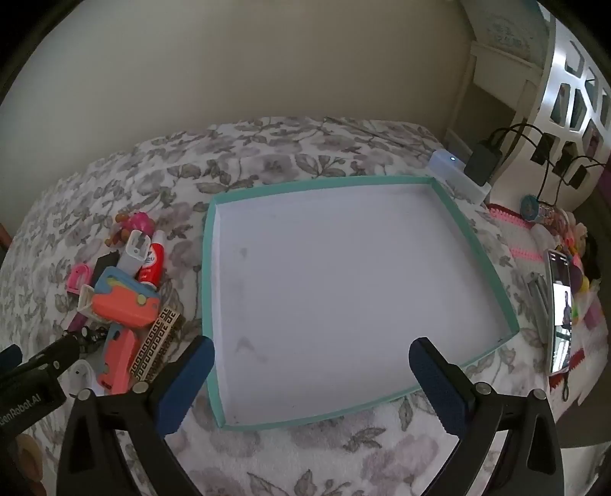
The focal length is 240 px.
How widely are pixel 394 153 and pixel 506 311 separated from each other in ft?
0.984

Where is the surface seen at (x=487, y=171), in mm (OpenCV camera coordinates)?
(265, -145, 254)

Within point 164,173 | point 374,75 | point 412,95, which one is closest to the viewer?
point 164,173

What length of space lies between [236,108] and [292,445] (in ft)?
1.883

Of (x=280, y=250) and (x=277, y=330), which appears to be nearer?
(x=277, y=330)

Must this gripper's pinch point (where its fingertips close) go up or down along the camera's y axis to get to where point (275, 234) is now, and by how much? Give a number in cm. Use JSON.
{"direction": "up", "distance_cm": 7.3}

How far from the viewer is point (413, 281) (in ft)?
0.724

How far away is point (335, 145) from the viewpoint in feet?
1.140

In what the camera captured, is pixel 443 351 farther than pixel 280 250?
No

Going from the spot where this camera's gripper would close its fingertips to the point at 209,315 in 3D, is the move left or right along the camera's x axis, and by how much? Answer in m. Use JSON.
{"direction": "left", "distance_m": 0.082}

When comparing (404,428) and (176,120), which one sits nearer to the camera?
(404,428)

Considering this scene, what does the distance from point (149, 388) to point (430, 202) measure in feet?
1.114

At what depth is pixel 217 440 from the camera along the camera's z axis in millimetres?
143

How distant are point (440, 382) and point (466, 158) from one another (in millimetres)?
543

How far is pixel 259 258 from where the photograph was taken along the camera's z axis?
22.9 centimetres

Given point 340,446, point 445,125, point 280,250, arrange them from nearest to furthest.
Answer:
point 340,446 → point 280,250 → point 445,125

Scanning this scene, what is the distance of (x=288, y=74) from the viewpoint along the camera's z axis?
361 mm

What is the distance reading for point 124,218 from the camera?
0.232m

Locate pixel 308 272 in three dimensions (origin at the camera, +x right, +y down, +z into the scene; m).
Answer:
(-0.001, 0.003, 0.222)

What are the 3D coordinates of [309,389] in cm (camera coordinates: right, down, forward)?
(0.0, 9.5, 16.9)

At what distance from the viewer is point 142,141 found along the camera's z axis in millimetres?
408

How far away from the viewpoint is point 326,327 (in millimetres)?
196

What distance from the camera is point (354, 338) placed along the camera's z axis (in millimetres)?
191

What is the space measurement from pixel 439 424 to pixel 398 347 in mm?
86

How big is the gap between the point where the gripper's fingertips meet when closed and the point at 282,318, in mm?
74

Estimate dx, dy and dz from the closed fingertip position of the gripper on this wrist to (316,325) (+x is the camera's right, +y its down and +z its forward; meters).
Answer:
(0.005, 0.011, 0.068)

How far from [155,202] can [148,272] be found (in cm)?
13.8
